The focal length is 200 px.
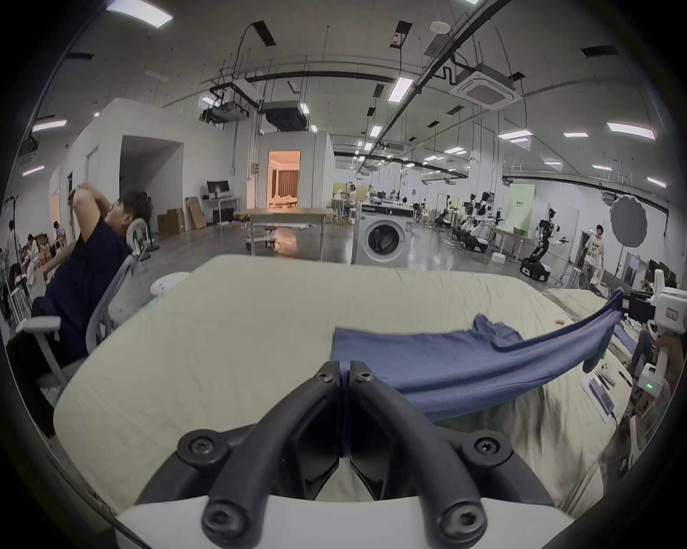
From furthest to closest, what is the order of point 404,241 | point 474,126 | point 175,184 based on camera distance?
1. point 474,126
2. point 175,184
3. point 404,241

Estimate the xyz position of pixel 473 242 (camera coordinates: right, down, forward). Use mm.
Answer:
(3251, -823, 4374)

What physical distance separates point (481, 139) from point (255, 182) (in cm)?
816.2

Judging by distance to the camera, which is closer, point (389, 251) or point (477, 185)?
point (389, 251)

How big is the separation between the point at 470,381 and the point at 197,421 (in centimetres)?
54.0

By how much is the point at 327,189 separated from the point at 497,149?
21.685 feet

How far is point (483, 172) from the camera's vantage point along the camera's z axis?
5462 mm

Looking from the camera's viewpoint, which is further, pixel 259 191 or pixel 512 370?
pixel 259 191

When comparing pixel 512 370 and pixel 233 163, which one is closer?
pixel 512 370

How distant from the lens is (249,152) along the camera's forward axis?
5.28 meters

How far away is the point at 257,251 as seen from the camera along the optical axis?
3.01m

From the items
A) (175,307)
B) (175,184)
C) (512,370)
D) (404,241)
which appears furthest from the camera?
(175,184)

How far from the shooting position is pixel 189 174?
380.7 centimetres

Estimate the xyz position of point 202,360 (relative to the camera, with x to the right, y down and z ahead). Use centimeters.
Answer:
(-32.5, 19.7, 36.4)

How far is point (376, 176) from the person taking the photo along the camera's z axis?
752.3cm

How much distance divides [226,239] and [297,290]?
3.73 m

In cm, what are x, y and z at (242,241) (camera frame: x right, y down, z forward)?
(-196.0, -64.6, 355.7)

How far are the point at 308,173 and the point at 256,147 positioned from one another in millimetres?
2080

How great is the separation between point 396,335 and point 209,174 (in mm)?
6571

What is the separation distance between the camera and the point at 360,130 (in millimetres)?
7301

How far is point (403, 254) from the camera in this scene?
2259 millimetres

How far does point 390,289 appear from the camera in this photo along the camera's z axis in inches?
32.23

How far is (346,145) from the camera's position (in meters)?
7.61
